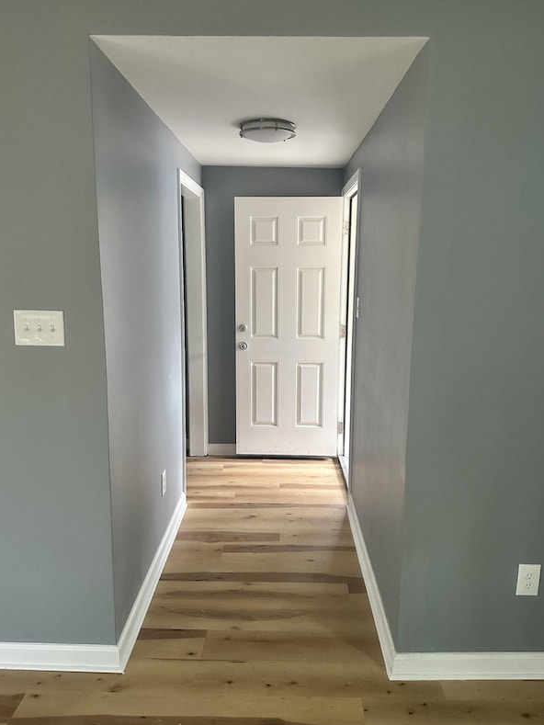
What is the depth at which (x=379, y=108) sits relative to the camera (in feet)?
7.59

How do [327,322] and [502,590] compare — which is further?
[327,322]

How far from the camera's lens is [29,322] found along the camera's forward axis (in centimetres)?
181

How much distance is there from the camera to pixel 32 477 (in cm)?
191

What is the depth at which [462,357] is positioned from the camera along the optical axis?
1.78 metres

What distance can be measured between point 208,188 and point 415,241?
2526 mm

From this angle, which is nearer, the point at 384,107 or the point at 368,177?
the point at 384,107

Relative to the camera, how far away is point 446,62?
1617mm

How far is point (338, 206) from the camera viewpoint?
148 inches

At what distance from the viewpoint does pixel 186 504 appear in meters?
3.31

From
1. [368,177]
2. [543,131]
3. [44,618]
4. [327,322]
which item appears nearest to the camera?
[543,131]

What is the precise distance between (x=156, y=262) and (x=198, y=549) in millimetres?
1495

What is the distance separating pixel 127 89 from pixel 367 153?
1.30 metres

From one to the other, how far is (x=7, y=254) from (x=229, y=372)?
2486 mm

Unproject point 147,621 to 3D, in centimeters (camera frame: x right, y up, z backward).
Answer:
(-52, -109, -226)

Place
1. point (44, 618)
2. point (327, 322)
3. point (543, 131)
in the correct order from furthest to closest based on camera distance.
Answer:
1. point (327, 322)
2. point (44, 618)
3. point (543, 131)

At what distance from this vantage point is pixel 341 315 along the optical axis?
13.1 feet

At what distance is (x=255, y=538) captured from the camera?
2922 mm

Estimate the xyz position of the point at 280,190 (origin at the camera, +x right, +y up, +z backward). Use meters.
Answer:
(0.06, 1.26, -3.91)

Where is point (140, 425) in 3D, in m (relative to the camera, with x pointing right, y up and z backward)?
(-0.56, -0.27, -2.26)

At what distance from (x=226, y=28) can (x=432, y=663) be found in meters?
2.26

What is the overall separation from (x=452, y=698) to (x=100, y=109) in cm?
233
